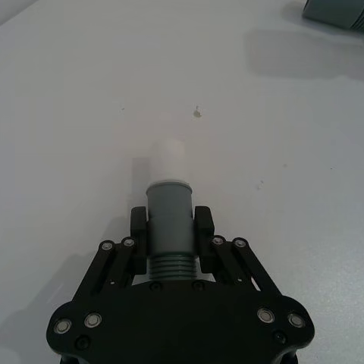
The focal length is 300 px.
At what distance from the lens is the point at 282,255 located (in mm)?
173

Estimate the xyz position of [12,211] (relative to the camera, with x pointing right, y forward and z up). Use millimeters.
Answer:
(-99, 166, -17)

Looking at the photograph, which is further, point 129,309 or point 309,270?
point 309,270

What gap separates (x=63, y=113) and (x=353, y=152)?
20.7 cm

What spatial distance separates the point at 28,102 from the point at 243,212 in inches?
6.41

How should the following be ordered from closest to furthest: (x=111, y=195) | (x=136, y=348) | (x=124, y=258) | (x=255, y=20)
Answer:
1. (x=136, y=348)
2. (x=124, y=258)
3. (x=111, y=195)
4. (x=255, y=20)

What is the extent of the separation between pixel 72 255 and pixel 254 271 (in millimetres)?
96

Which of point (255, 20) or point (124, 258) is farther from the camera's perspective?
point (255, 20)

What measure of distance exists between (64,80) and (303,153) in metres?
0.177

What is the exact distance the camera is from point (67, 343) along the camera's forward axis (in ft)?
0.308

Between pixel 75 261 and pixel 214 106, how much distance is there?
0.136 metres

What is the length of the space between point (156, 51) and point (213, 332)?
19.7cm

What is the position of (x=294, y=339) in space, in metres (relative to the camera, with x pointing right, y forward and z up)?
(0.036, 0.099, -0.051)

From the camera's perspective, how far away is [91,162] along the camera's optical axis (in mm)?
184

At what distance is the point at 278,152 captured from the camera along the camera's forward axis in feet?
0.676

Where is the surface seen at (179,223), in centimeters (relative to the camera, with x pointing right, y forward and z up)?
(-0.2, 15.7, -2.2)

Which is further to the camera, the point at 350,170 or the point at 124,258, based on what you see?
the point at 350,170

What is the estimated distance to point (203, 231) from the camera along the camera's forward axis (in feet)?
0.515

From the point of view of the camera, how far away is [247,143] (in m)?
0.203

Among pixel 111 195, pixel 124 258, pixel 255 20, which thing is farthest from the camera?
pixel 255 20

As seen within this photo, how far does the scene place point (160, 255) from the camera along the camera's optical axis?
0.149 m

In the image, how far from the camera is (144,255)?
0.477 ft

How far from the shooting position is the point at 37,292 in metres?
0.150
